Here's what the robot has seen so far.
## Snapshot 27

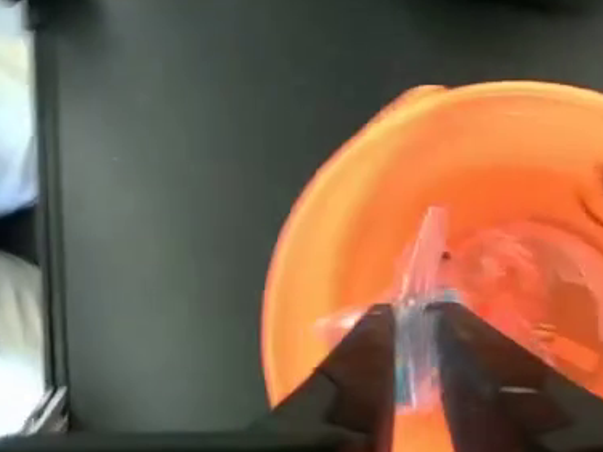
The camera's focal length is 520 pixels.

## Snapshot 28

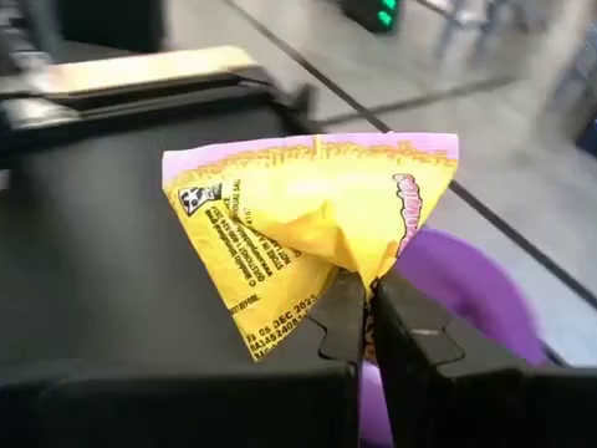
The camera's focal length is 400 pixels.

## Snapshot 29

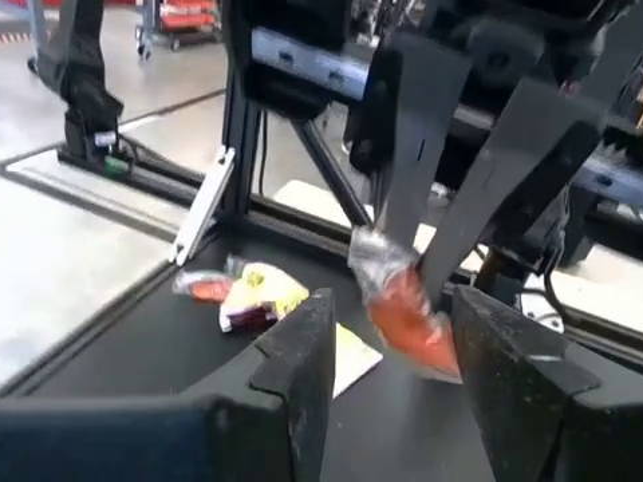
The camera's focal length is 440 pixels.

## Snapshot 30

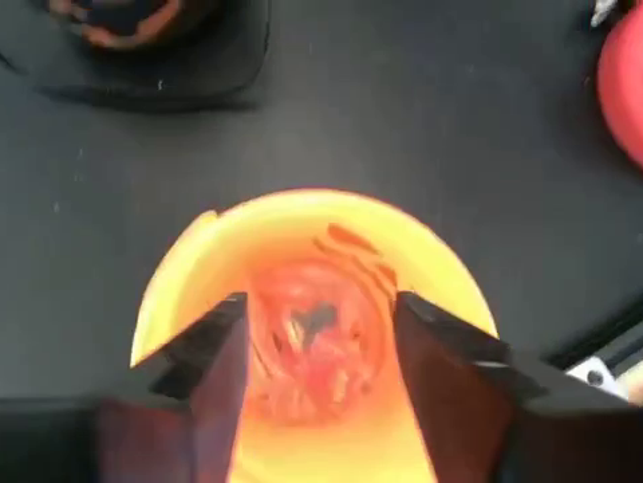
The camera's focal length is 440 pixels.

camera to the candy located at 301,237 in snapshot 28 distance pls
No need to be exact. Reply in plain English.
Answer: 107mm.
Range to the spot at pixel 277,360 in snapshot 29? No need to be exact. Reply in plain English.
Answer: That's 70mm.
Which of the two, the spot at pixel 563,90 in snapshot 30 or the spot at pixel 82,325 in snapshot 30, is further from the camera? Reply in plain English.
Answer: The farther one is the spot at pixel 563,90 in snapshot 30.
